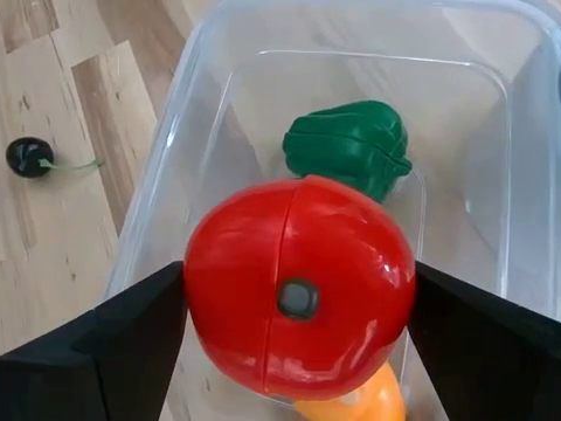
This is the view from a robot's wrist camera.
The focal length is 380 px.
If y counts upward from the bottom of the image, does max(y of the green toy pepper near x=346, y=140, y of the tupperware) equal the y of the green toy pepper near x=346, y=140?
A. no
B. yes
A
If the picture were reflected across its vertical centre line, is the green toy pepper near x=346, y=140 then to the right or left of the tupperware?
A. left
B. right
B
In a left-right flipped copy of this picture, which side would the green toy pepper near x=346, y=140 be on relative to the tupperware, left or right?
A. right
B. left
A
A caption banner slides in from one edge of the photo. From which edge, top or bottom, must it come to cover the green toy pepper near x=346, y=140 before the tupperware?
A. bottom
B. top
A
